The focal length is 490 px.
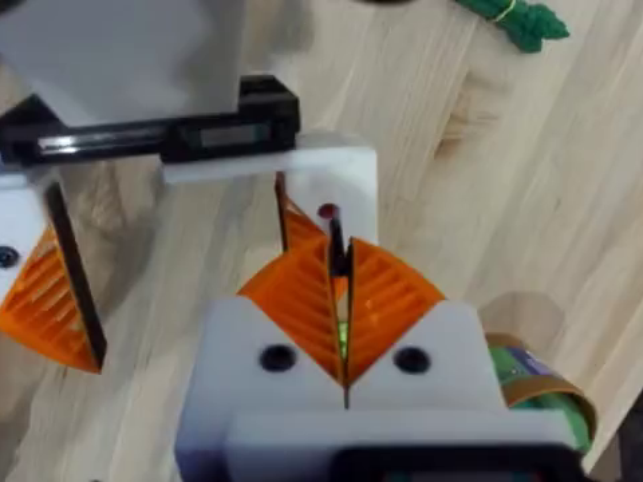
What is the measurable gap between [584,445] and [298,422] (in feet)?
1.52

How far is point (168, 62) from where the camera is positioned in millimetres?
129

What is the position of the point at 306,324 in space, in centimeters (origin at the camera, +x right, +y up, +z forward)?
(-0.4, -2.4, 14.1)

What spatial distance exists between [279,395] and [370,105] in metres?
0.31

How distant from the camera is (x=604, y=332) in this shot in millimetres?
554

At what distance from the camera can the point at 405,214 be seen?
1.411 ft

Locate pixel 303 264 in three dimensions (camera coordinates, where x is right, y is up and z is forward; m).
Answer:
(-0.006, -0.008, 0.165)

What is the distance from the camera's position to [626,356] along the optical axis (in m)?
0.58

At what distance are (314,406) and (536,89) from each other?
0.40 meters

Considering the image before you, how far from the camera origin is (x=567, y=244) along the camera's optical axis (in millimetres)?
489

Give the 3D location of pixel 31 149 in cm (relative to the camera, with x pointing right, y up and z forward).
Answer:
(-9.7, 3.1, 16.6)

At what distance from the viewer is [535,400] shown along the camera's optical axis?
0.47 metres

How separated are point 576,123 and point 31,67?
1.447 feet

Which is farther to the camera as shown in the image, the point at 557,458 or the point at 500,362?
the point at 500,362

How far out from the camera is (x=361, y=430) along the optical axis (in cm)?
9.5

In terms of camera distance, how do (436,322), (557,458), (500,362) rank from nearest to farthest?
(557,458) < (436,322) < (500,362)

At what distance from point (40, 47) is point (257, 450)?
0.10 m

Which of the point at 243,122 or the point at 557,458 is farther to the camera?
the point at 243,122

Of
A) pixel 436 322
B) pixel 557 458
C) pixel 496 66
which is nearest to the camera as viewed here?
pixel 557 458

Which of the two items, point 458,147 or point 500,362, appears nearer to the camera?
point 458,147

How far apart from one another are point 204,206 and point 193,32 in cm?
27.5

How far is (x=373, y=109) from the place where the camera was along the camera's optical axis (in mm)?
384

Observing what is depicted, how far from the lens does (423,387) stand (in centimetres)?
11.0
